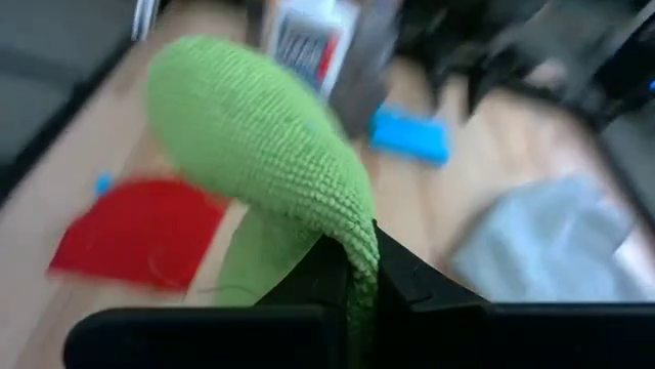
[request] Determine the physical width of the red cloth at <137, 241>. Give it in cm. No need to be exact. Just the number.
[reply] 10
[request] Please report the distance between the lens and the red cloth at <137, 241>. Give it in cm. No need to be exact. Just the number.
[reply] 27
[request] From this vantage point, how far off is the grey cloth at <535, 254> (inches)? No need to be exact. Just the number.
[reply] 15
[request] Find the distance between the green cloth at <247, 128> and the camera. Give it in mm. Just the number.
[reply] 93
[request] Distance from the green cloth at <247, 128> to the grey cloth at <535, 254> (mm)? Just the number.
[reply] 392
